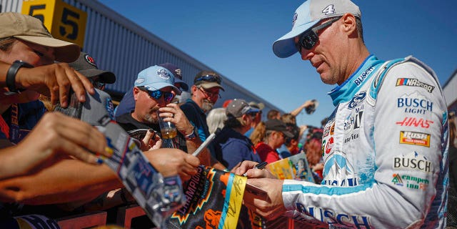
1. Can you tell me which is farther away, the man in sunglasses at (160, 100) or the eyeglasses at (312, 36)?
man in sunglasses
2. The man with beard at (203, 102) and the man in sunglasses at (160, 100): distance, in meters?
0.56
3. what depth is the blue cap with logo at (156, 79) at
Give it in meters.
1.73
